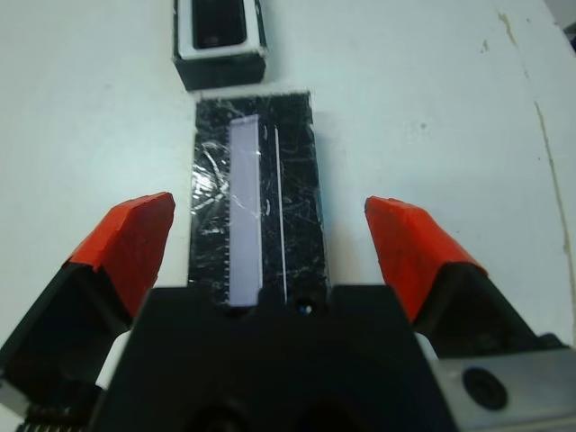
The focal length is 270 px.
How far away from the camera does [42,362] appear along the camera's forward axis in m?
0.06

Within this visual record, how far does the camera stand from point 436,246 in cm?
7.8

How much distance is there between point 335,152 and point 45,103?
170 millimetres

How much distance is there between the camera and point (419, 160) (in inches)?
5.56

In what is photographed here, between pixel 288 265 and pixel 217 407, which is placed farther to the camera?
pixel 288 265

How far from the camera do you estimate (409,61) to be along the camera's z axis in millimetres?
159

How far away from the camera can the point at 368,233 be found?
0.13 m

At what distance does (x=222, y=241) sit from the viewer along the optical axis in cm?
10.3

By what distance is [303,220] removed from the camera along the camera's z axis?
0.349ft

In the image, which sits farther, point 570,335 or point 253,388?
point 570,335

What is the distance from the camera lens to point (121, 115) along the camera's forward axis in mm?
152

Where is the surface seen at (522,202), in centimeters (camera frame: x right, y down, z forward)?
(12.5, -1.2, 13.4)

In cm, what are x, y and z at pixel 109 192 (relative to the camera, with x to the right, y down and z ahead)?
(-8.4, -1.8, 14.0)

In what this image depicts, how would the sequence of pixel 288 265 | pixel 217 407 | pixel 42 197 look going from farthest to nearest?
pixel 42 197, pixel 288 265, pixel 217 407

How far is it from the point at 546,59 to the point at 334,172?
6.15 inches

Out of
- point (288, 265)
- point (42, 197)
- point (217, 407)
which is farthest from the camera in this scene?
point (42, 197)

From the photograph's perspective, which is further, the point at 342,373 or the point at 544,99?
the point at 544,99

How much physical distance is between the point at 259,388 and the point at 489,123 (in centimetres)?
17.8

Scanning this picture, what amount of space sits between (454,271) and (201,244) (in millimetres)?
82

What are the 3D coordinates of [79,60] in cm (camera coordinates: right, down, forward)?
(-11.8, -10.2, 16.4)

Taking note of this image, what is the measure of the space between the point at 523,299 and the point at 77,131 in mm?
241

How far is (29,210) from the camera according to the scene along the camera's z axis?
13.8 centimetres

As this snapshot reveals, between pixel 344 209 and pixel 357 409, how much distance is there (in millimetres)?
104
